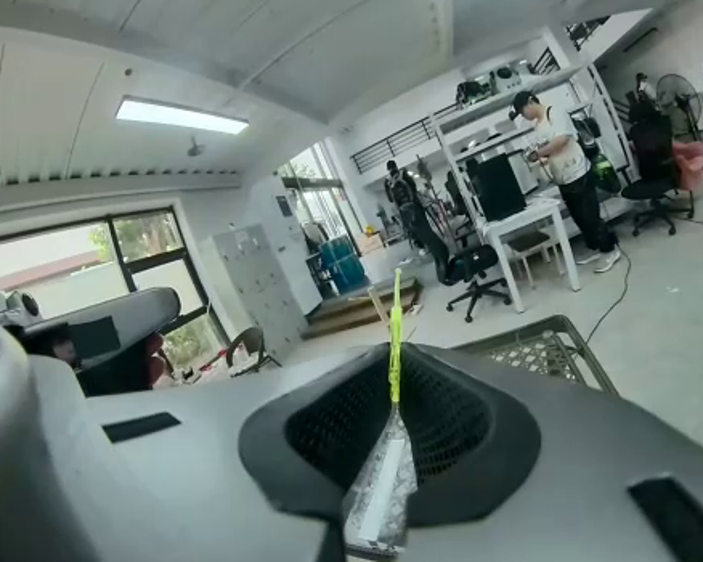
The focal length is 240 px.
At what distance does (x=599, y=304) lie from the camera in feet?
3.744

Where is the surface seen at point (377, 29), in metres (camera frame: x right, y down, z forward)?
(0.130, -2.298, 1.499)

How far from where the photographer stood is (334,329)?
130.49 inches

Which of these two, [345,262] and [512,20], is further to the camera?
[345,262]

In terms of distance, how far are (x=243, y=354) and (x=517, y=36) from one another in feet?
16.578

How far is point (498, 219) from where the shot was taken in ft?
5.095

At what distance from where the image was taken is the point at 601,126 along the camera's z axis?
1488mm

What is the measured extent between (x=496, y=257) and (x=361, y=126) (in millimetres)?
6500

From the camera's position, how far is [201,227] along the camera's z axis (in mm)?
3125

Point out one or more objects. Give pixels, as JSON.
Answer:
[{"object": "stick", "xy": [395, 331]}, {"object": "silvery strip", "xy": [379, 492]}]

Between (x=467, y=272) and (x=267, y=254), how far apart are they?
2682 millimetres

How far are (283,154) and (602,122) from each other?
173.49 inches

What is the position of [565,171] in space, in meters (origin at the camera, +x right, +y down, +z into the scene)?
(1.654, -0.797, 1.284)

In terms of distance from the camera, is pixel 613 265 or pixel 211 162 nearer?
pixel 613 265

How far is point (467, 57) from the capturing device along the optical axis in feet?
6.319

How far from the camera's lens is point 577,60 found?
129.9 centimetres

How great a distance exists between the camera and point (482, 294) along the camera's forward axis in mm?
2037

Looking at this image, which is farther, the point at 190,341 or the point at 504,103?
the point at 190,341
